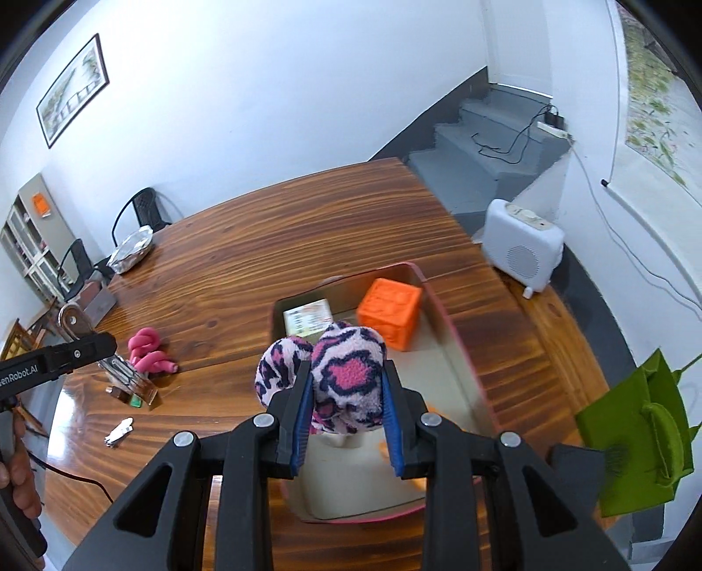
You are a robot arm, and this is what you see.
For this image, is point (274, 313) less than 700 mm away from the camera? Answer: yep
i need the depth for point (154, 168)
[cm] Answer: 158.8
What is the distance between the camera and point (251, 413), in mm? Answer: 279
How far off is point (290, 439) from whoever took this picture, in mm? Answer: 69
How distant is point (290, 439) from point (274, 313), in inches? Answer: 9.6
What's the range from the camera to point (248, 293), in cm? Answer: 42.2
